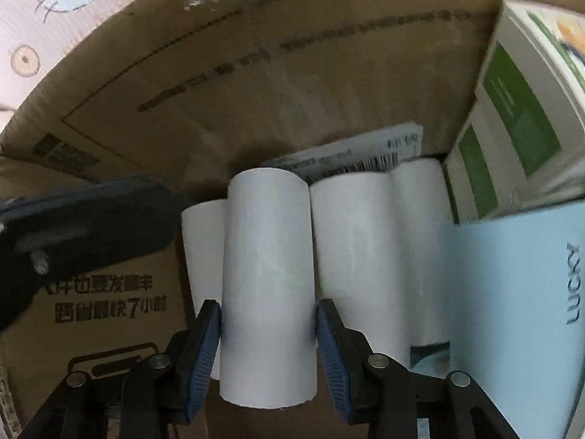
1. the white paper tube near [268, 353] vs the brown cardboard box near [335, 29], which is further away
Measured from the camera, the farther of the white paper tube near [268, 353] and the brown cardboard box near [335, 29] is the white paper tube.
